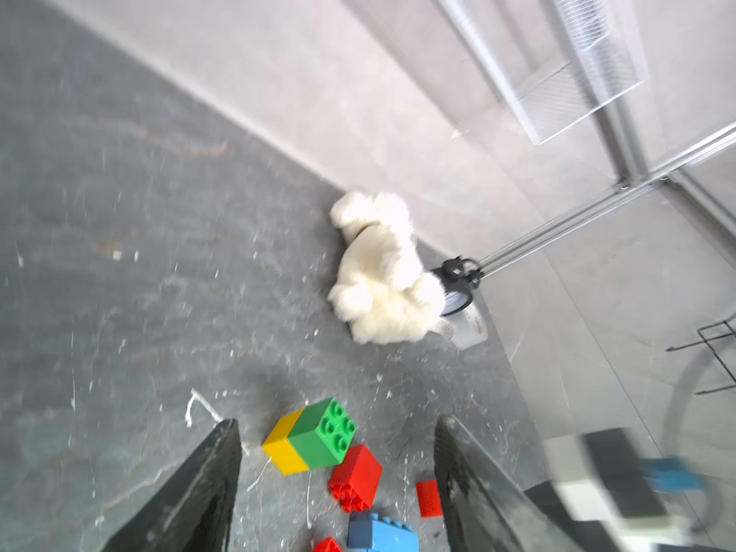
Q: A scanner reads this picture one horizontal line at a time, beginning with the top line. Which of the yellow brick near 278,447 or the plush toy does it reach first?
A: The plush toy
Q: If they were exactly equal in size, which would fill less of the frame: the yellow brick near 278,447 or the plush toy?
A: The plush toy
Q: Which of the green brick near 321,435 or the plush toy leaves more empty space between itself and the top of the image?
A: The green brick
